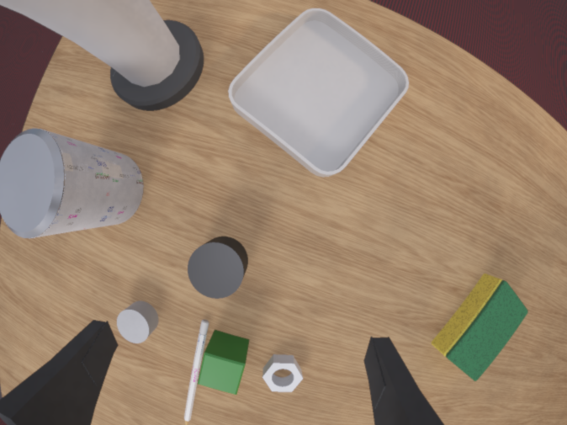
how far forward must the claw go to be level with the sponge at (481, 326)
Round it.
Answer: approximately 0.10 metres
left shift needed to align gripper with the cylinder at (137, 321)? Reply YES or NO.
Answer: YES
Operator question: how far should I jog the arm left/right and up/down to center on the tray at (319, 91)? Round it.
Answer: 0.05 metres to the right, 0.09 metres up
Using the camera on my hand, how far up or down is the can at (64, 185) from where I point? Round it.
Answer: 0.05 metres up
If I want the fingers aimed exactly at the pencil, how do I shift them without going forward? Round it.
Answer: 0.07 metres to the left, 0.15 metres down
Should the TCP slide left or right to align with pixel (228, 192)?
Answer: left
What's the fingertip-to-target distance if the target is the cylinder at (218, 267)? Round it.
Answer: approximately 0.11 metres
